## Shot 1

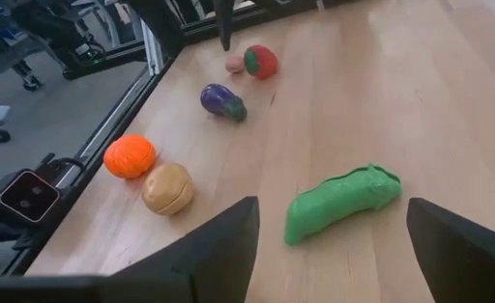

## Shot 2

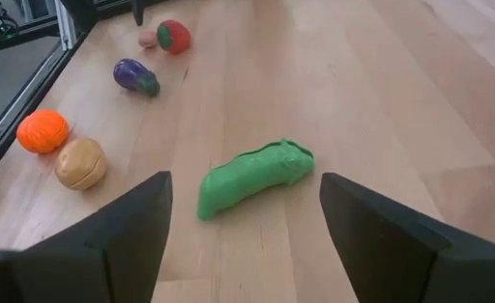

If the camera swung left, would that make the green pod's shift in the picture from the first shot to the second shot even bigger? no
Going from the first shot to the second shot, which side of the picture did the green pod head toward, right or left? left
